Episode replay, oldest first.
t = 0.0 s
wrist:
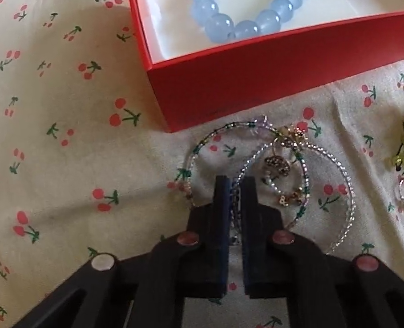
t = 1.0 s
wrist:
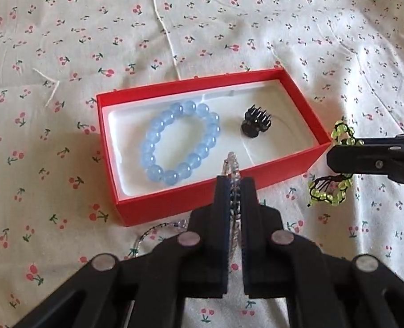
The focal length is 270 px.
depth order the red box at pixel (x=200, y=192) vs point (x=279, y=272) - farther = red box at pixel (x=200, y=192)
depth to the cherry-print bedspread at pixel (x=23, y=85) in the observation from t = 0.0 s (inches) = 5.2
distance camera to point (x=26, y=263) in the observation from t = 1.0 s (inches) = 6.7
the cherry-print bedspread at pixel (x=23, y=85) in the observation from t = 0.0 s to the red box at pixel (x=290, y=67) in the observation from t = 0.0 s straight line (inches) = 5.8
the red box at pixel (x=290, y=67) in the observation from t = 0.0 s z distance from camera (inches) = 4.2
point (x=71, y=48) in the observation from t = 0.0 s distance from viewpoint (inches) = 5.2
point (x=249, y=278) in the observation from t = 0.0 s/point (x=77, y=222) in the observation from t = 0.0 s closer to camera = point (x=249, y=278) in the observation from t = 0.0 s
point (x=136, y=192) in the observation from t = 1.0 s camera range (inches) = 7.5
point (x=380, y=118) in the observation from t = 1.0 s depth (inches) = 12.4
